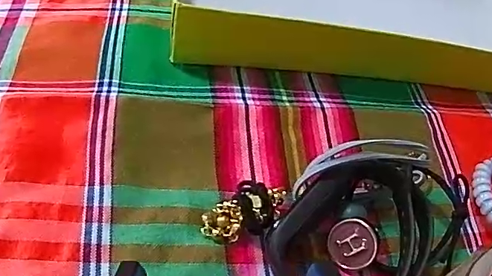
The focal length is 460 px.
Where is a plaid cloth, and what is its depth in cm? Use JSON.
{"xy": [35, 144], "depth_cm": 17.5}
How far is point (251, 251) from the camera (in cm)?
16.6
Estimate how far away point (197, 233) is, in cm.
16.6
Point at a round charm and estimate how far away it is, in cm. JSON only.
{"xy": [349, 242], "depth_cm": 16.2}
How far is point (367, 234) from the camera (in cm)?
16.1
